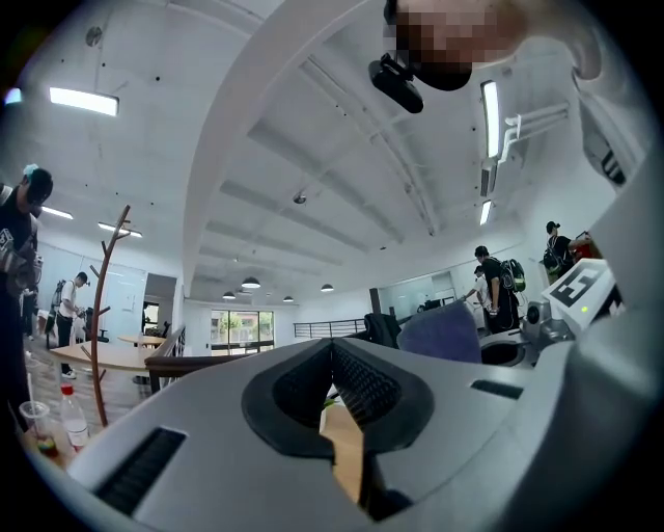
Taking 3 metres as the threshold, is the surface at (459, 240) beyond it from the camera?
Yes.
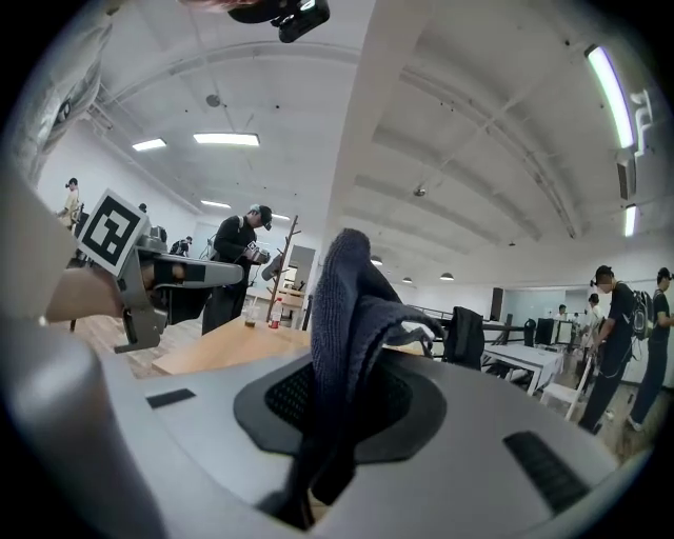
Taking 3 metres as the threshold, is the surface at (464, 238) beyond it from the camera?
Yes.
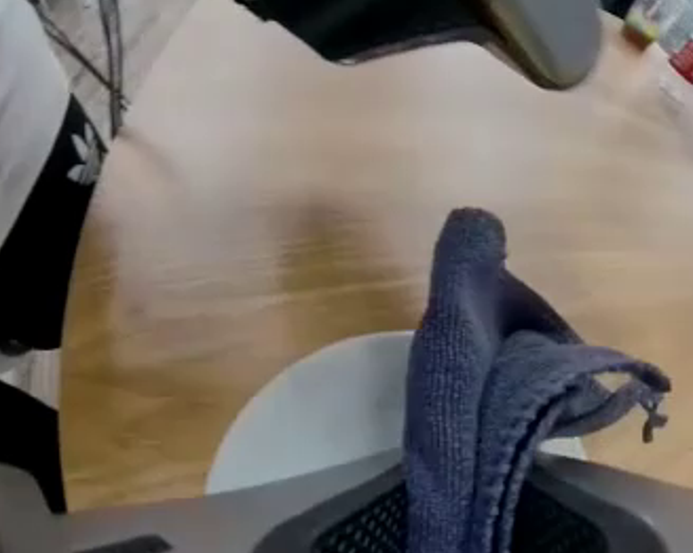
Taking 0.4 metres as the threshold, is the surface at (265, 83) beyond it from the camera?
No.
